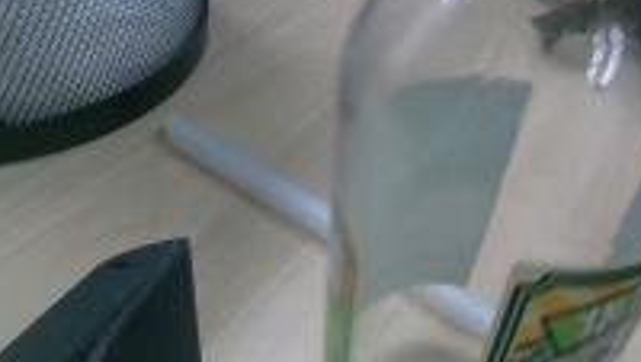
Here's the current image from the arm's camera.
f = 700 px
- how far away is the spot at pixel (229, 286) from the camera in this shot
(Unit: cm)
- Approximately 23.1 centimeters
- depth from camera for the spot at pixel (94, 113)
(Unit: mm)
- Approximately 278 millimeters
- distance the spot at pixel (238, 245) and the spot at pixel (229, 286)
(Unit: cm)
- Approximately 1.9 centimeters
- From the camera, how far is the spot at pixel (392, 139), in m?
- Approximately 0.110 meters
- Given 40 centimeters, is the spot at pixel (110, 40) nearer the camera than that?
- Yes
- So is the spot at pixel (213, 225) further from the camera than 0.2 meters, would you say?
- Yes
